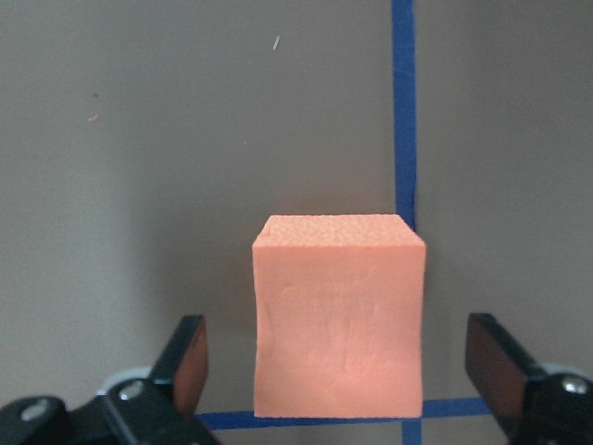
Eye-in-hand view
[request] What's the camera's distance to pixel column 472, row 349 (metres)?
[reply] 0.140 metres
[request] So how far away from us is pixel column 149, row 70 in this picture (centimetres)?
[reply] 19.3 centimetres
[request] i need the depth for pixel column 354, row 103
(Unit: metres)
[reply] 0.194 metres
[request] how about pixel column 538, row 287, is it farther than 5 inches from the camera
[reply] Yes
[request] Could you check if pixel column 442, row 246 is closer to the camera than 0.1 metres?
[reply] No
